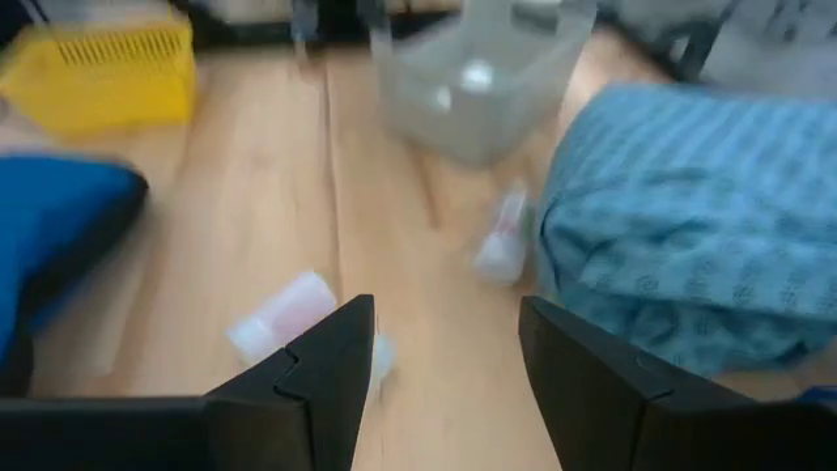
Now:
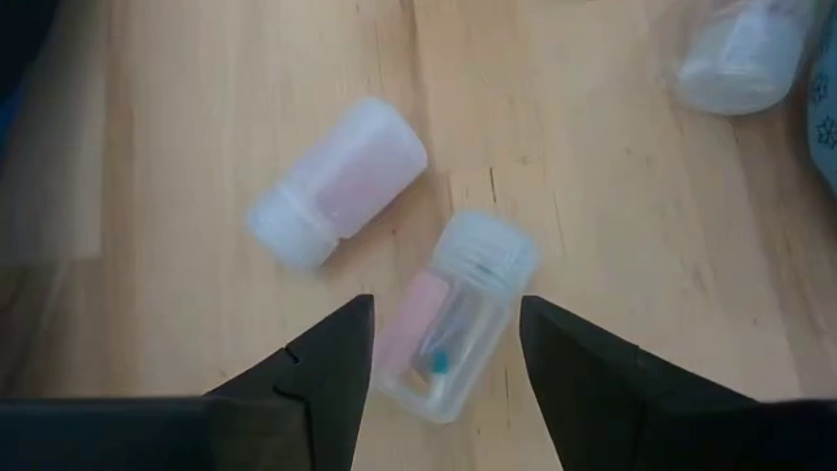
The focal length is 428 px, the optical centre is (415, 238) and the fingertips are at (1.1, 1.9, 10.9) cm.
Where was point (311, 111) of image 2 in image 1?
[272, 285]
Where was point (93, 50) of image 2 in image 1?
[141, 252]
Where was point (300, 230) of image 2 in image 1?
[259, 339]
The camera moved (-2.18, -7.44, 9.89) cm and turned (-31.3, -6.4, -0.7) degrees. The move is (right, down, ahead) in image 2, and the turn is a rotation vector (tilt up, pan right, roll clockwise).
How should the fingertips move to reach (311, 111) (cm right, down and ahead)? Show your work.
Match in image 1: (272, 285)
Lens distortion: small
Without the rotation = (272, 285) rotated by (31.3, 6.4, 0.7) degrees = (314, 39)
Disparity in y = 39 - 111 = -72 px
Pixels from centre = 39 - 238 = -199 px
Depth = (focal length × move down - pixels from centre × move ahead) / disparity = (428 × (-7.44) - (-199) × 9.89) / (-72) = (-3184.32 - (-1968.11)) / (-72) = -1216.21 / (-72) = 16.9 cm
Right of the camera = (x - centre x) × depth / focal length = (311 - 415) × 16.9 / 428 = -4.1 cm
Down from the camera = (y - centre y) × depth / focal length = (111 - 238) × 16.9 / 428 = -5.0 cm
From the fingertips = (right, down, depth) - fingertips = (-4.1, -5.0, 16.9) - (1.1, 1.9, 10.9) = (-5.2, -6.9, 6.0) cm
Between the fingers? no
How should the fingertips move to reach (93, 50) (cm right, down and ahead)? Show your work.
Match in image 1: (141, 252)
Lens distortion: small
Without the rotation = (141, 252) rotated by (31.3, 6.4, 0.7) degrees = (173, 1)
Disparity in x = 173 - 93 = 80 px
Pixels from centre = 173 - 415 = -242 px
Depth = (focal length × move right - pixels from centre × move ahead) / disparity = (428 × (-2.18) - (-242) × 9.89) / 80 = (-933.04 - (-2393.38)) / 80 = 1460.34 / 80 = 18.3 cm
Right of the camera ≈ -14.0 cm
Down from the camera ≈ -8.1 cm
From the fingertips = (right, down, depth) - fingertips = (-14.0, -8.1, 18.3) - (1.1, 1.9, 10.9) = (-15.1, -10.0, 7.4) cm
Between the fingers? no
